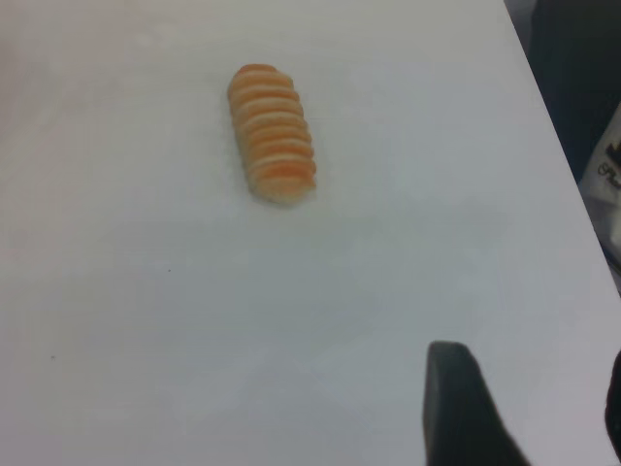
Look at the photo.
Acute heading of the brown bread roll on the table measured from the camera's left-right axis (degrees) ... 77
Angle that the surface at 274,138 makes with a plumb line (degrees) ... 86
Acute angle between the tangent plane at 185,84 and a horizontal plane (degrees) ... 0
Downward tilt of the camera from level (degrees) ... 59
